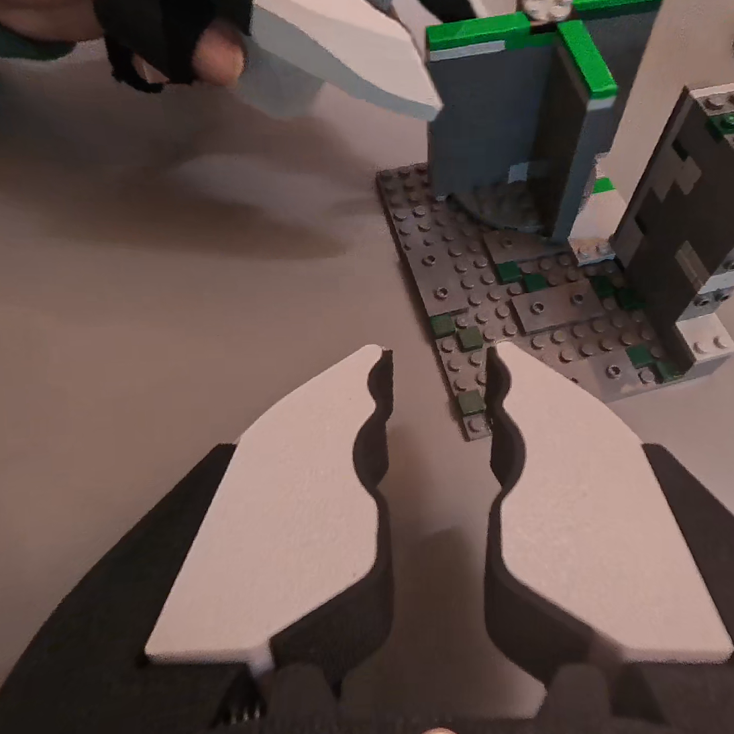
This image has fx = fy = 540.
[request] Camera-to-green-topped lego wall at 499,118 range, in cm? Digits only.
[reply] 19
[request] What's the camera depth reading for the grey baseplate at 457,257, in cm? Digits only.
[reply] 21
[request] Does the camera see point 94,559 from a shorter distance than point 221,329? Return a boolean.
[reply] true
